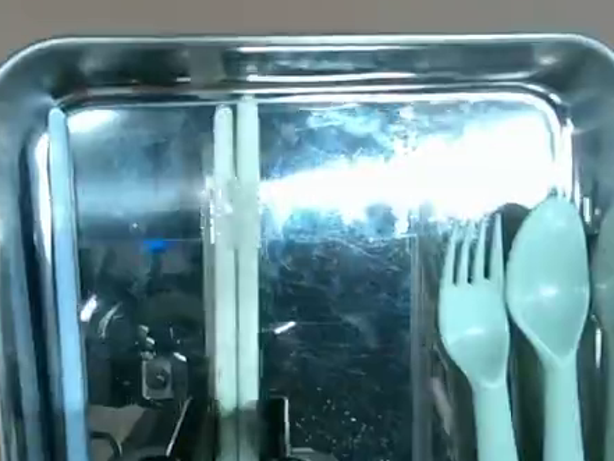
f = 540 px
Estimate, in the real 3D scene, the distance from the surface at (593, 234) to the shiny metal tray at pixel (308, 46).
Options: 231 mm | 125 mm
125 mm
Camera distance of the shiny metal tray at pixel (308, 46)?
Options: 331 mm | 165 mm | 660 mm | 83 mm
165 mm
What's farther from the viewpoint: the surface at (593, 234) or the pale chopsticks at pixel (226, 259)?
Options: the pale chopsticks at pixel (226, 259) | the surface at (593, 234)
the surface at (593, 234)
Taking depth into account, what's the distance between the surface at (415, 364) and the pale chopsticks at pixel (226, 259)?
Options: 264 mm | 78 mm | 143 mm | 485 mm
78 mm
I need the actual distance from the surface at (3, 350) to the surface at (330, 17), not the on-screen one.
Options: 234 mm | 145 mm
145 mm
